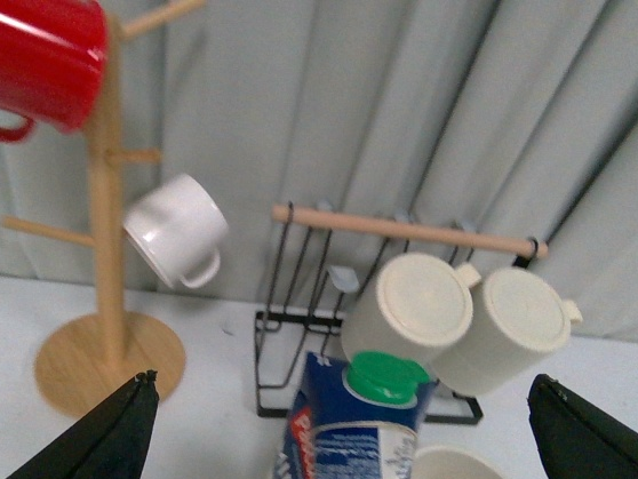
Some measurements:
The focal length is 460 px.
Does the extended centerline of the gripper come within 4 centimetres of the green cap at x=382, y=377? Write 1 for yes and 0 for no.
0
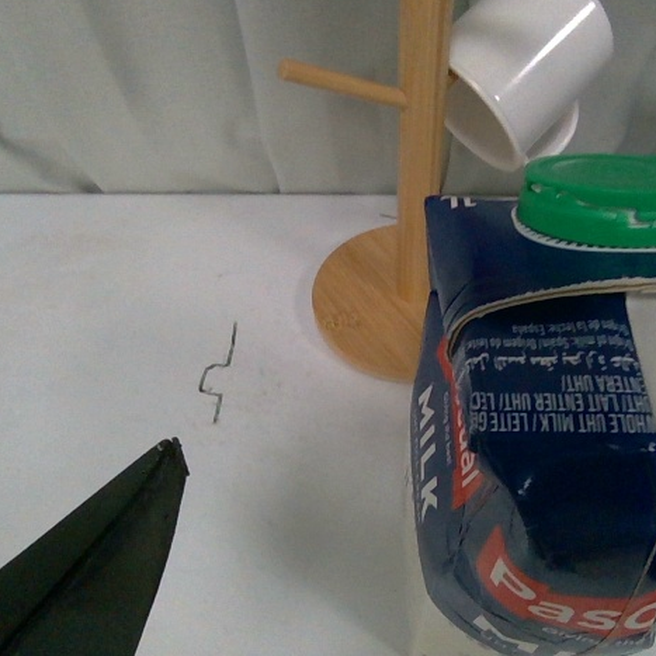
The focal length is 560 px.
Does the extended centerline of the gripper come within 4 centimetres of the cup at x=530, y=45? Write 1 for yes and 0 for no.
0
